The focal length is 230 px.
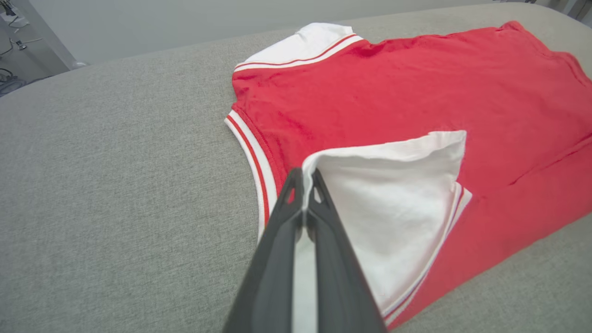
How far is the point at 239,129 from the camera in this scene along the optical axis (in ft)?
0.683

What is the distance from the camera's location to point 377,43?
0.302m

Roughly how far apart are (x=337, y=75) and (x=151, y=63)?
23.8 cm

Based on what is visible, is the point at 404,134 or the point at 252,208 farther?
the point at 404,134

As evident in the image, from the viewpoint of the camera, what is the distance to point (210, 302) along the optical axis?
14.3 cm

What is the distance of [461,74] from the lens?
0.264 metres

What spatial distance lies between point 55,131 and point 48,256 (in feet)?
0.446

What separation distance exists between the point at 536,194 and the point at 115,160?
0.370 metres

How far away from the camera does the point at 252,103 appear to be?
0.717 ft

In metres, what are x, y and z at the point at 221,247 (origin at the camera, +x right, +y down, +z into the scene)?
(-0.053, 0.063, 0.160)

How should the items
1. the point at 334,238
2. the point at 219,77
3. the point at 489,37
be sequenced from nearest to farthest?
the point at 334,238
the point at 219,77
the point at 489,37

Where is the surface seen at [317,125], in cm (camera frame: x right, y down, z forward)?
(2.0, -3.2, 21.3)

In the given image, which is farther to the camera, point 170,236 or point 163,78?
point 163,78

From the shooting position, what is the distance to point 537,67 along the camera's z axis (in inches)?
11.12

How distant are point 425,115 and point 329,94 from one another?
0.099 m

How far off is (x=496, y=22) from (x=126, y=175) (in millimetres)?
565

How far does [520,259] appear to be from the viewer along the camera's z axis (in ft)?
0.528

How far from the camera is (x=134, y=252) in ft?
0.516

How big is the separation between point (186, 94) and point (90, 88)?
12.9cm

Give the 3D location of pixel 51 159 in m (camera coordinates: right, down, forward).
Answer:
(-0.229, 0.000, 0.201)

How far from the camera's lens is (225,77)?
25.8cm

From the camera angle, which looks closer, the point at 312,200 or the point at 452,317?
the point at 312,200

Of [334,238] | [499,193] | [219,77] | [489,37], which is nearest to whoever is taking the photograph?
[334,238]
